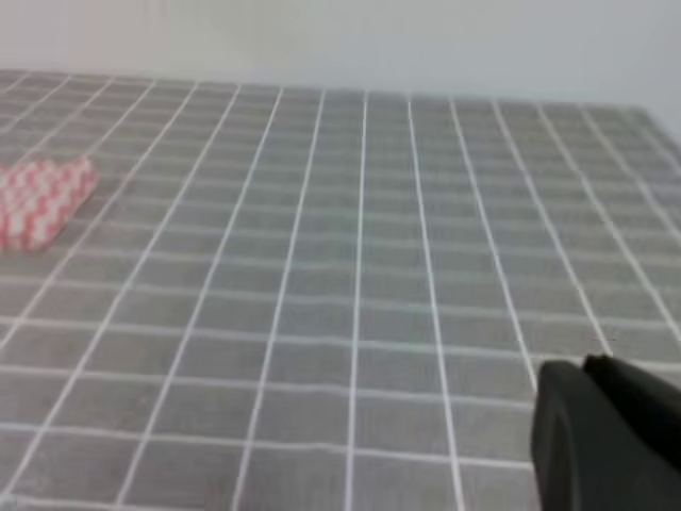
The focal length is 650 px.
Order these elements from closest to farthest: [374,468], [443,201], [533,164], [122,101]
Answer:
[374,468] < [443,201] < [533,164] < [122,101]

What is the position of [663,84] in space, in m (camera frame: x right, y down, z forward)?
(0.335, -0.190, 0.652)

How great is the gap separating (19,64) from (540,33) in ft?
1.740

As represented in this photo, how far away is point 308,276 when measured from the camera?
15.43 inches

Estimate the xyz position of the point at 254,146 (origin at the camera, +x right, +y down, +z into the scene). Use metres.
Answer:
(-0.063, -0.109, 0.550)

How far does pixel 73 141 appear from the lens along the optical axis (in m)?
0.539

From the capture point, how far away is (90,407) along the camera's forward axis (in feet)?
0.977

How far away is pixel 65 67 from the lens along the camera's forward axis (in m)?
0.680

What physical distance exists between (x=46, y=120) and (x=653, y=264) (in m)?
0.497

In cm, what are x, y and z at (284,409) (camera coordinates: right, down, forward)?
(-2.0, 6.3, 30.1)

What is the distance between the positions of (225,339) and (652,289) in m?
0.262

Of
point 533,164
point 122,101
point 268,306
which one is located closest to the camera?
point 268,306

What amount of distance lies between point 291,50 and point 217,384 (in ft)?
1.447

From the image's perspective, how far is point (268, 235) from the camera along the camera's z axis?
16.91 inches

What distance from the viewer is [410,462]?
28.0 cm

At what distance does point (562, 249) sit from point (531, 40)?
0.964ft

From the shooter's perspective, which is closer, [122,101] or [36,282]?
[36,282]

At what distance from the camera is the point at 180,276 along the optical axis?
15.16 inches

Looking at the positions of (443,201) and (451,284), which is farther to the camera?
(443,201)

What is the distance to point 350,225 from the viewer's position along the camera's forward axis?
0.446 meters

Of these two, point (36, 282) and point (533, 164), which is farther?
point (533, 164)

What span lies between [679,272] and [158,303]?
32.6 cm

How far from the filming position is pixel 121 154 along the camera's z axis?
20.53 inches
